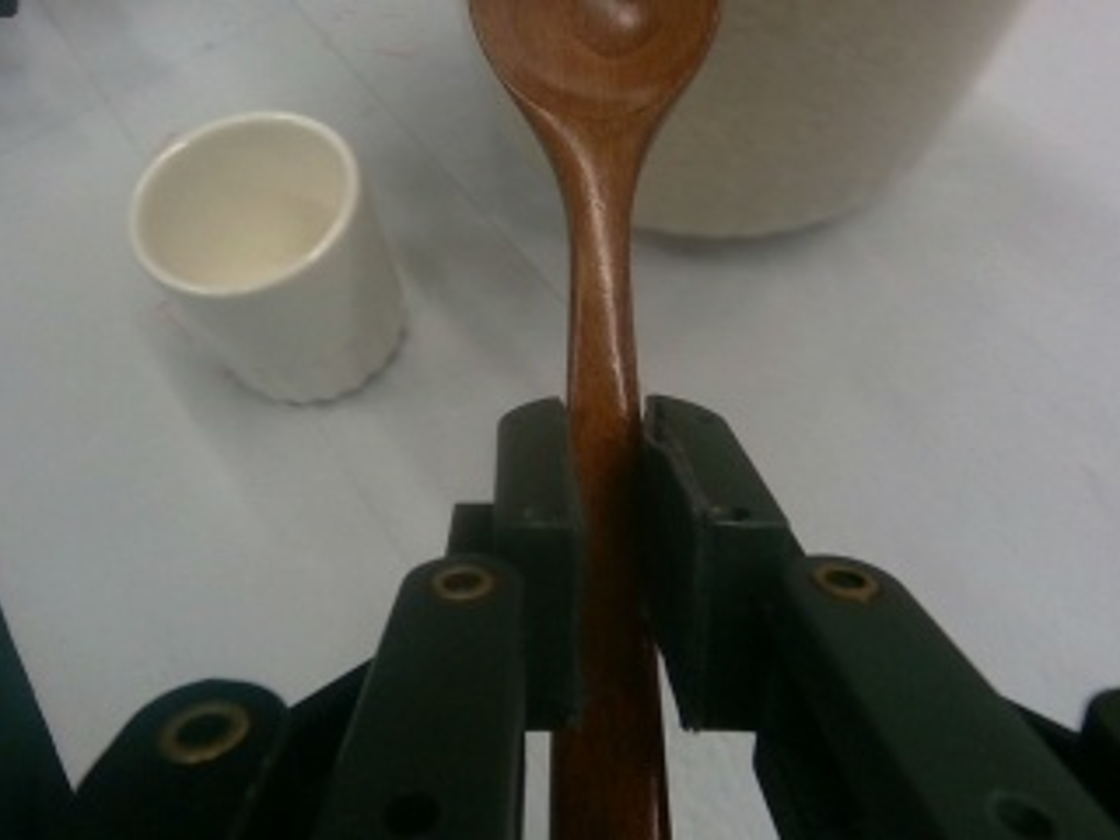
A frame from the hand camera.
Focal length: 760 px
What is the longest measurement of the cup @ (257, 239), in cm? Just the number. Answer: 8.3
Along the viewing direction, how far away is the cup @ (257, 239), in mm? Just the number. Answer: 242
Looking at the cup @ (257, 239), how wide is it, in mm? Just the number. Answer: 57
